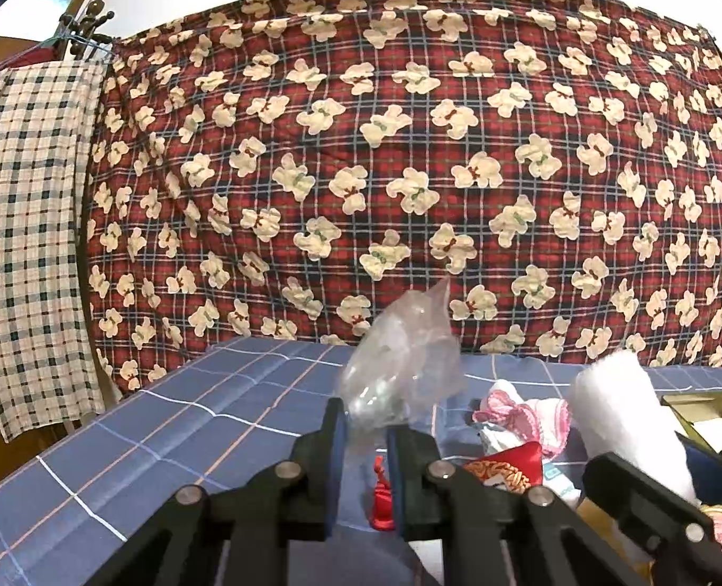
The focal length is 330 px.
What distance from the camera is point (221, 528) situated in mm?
57

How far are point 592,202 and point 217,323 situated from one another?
0.724 metres

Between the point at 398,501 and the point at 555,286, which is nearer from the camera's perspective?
the point at 398,501

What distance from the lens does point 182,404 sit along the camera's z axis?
0.320m

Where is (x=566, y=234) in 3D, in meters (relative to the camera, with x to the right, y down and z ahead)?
(0.318, -0.100, 0.427)

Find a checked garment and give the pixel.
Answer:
(25,240)

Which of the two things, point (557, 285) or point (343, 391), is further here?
point (557, 285)

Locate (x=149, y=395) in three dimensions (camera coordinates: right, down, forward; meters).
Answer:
(-0.267, 0.122, 0.329)

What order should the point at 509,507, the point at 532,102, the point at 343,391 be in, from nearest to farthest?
the point at 509,507 → the point at 343,391 → the point at 532,102

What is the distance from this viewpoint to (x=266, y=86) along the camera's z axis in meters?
0.482

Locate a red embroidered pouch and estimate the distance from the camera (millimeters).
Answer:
(507, 466), 164 millimeters

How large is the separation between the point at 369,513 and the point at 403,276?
355 mm

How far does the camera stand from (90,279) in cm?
60.1

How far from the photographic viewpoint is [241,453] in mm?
249

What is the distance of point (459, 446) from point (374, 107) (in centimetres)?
48.1

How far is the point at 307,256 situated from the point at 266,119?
253mm

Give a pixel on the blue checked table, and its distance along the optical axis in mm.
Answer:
(162,440), 247 mm

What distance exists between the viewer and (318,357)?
48.6cm

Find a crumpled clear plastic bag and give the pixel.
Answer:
(405,355)

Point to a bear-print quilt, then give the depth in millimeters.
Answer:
(427, 175), 450 millimeters

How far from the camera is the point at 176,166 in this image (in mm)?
520

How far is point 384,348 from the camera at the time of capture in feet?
0.351
